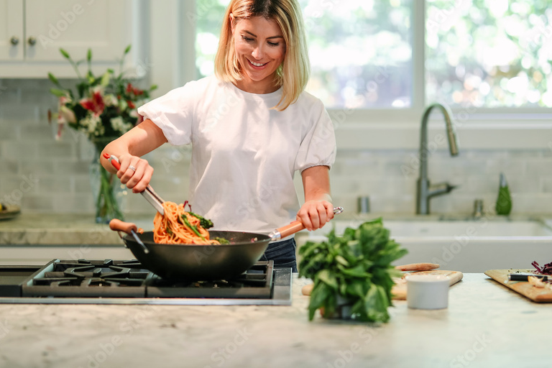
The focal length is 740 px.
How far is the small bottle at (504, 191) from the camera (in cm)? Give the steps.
Endpoints: (504, 173), (498, 214)
Actual size: about 18.7 cm
Size in pixels = sqrt((504 - 498)^2 + (214 - 173)^2) = 41 px
Distance = focal length * actual size / size in pixels = 740 * 18.7 / 41 = 337.5 cm
